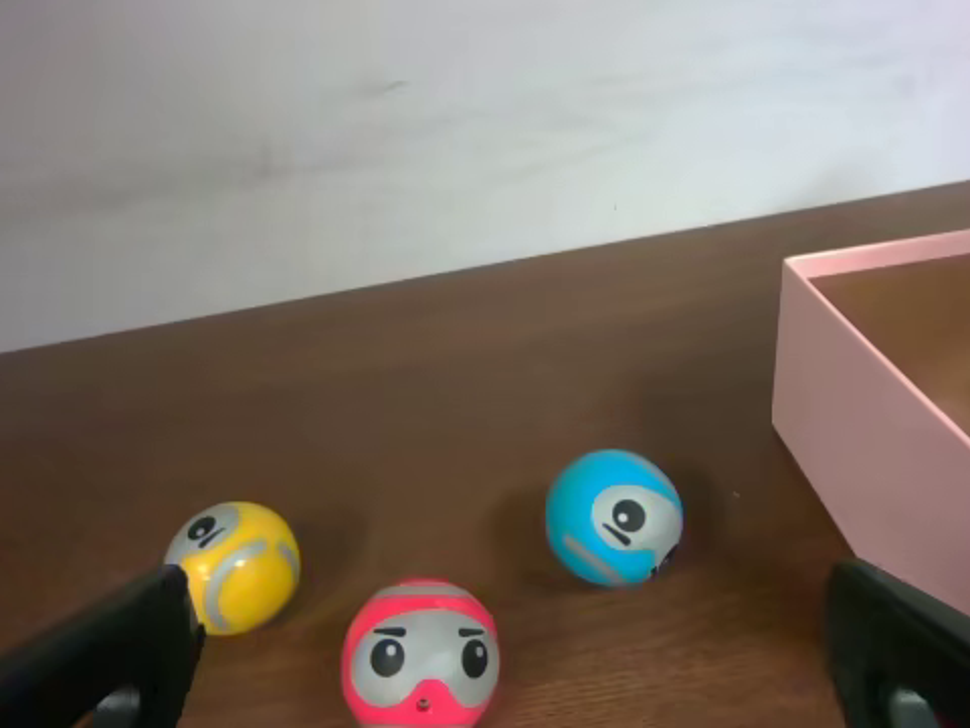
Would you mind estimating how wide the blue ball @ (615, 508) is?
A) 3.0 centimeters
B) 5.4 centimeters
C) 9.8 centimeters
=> B)
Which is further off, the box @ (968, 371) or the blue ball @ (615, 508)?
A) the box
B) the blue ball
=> A)
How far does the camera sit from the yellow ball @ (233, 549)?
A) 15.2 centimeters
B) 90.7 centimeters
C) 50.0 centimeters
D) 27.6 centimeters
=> D)
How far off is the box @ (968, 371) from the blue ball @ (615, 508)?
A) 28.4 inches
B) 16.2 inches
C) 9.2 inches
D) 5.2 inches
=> C)
